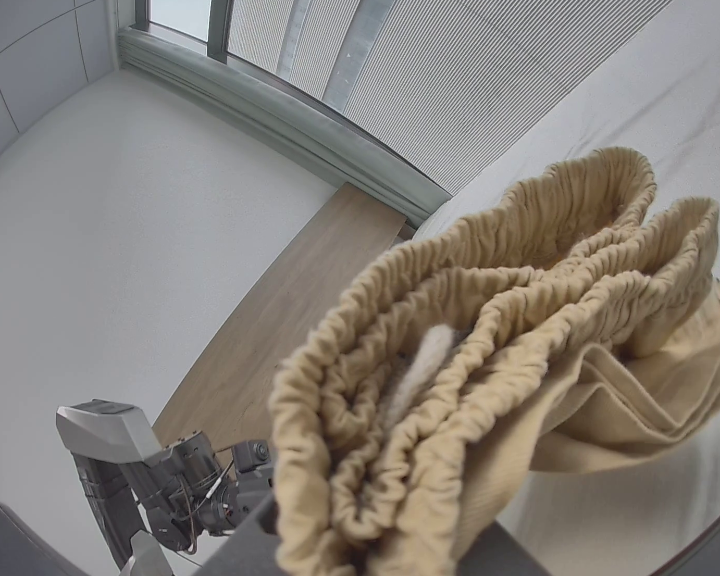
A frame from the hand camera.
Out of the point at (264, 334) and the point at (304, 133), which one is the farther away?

The point at (304, 133).

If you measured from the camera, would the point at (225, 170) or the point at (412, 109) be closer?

The point at (412, 109).

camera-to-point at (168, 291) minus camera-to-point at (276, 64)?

-20.7 cm.

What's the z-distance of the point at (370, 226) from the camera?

133.6 cm.

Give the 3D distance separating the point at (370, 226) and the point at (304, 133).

57.1 cm.

